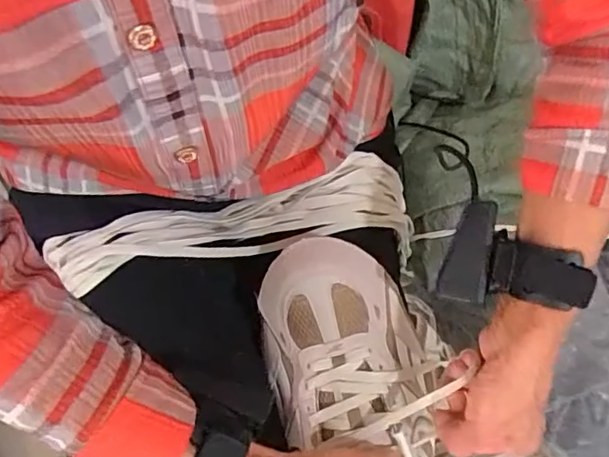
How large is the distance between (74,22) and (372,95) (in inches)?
11.62

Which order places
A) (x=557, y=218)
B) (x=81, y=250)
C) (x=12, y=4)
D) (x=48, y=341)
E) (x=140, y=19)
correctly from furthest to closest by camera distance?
(x=81, y=250) > (x=557, y=218) > (x=48, y=341) > (x=140, y=19) > (x=12, y=4)

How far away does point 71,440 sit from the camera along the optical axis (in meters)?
0.273

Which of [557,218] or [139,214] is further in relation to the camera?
[139,214]

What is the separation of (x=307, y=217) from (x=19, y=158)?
0.224 metres

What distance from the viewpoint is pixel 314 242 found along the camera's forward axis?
40.8 cm

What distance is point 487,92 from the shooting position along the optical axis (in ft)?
2.526

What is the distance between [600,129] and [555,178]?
35 millimetres

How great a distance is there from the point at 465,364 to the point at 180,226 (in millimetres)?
243

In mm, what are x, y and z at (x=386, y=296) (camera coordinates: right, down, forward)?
(65, 54, 426)

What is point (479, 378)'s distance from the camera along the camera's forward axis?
34.6 cm

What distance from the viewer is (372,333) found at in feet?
1.358

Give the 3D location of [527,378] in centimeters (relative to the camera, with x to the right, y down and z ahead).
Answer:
(13.6, 9.2, 32.6)

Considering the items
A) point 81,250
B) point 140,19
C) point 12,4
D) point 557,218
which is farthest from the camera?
point 81,250

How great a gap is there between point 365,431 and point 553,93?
0.875ft

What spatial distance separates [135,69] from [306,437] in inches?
11.81

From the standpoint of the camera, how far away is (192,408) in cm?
30.8

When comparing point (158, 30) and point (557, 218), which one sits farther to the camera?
point (557, 218)

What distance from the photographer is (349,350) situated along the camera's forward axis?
0.407 m

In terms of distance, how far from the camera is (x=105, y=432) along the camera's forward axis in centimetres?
27.7

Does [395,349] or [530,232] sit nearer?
[530,232]

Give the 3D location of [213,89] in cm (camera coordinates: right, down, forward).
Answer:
(-4.6, -7.0, 27.2)

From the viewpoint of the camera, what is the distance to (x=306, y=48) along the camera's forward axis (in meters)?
0.271
